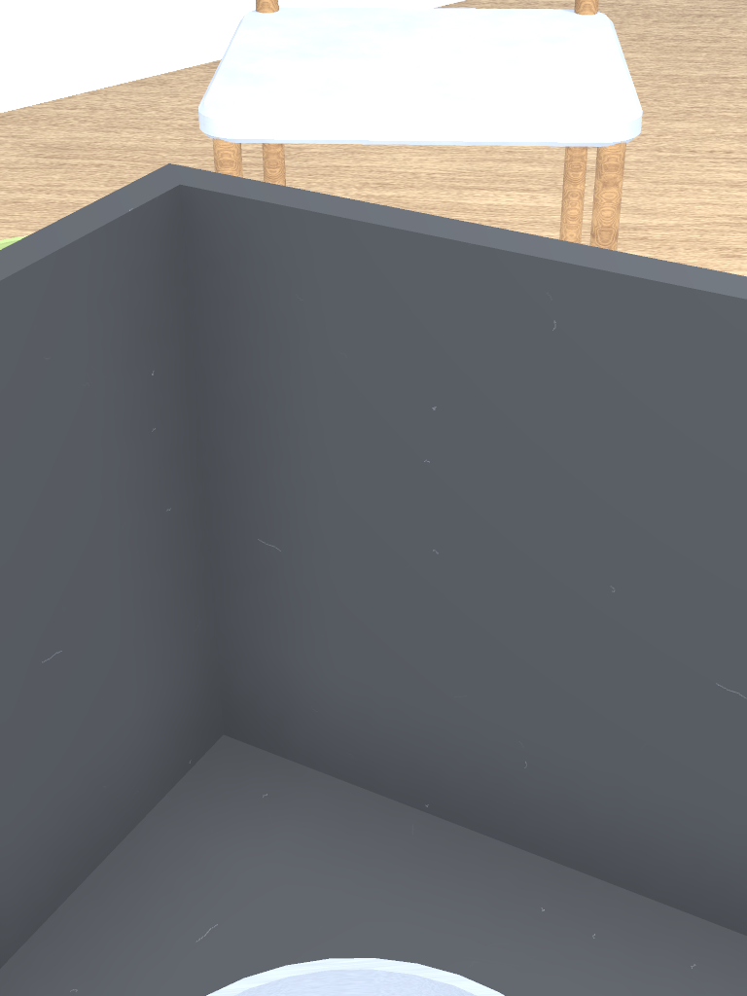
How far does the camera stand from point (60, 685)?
1.148 ft

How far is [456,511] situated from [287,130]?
115.3 centimetres

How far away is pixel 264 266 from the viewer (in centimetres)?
34.0

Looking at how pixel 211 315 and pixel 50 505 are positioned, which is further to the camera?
pixel 211 315

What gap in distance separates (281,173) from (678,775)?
1.60 metres

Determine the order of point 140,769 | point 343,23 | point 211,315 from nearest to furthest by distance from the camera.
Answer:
point 211,315, point 140,769, point 343,23

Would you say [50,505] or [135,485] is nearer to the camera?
[50,505]

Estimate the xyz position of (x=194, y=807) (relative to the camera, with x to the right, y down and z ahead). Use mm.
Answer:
(-49, 85, 404)

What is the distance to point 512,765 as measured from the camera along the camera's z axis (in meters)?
0.38

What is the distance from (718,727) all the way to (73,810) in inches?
6.27

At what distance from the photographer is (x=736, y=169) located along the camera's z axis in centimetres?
262.0

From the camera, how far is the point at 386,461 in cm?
35.0

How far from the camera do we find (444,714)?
14.98 inches

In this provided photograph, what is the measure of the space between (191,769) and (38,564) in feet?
0.36

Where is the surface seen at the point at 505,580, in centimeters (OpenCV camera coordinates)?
(3.1, 1.9, 34.9)

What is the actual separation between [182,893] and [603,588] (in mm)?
136

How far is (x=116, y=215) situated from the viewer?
0.32 meters

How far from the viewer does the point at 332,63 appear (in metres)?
1.58

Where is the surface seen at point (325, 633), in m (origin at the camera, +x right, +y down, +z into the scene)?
(-0.013, 0.036, 0.388)

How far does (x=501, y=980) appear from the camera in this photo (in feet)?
1.16

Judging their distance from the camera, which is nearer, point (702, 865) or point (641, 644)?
point (641, 644)

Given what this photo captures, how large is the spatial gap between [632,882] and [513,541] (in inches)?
3.94

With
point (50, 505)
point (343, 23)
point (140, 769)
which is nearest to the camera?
point (50, 505)
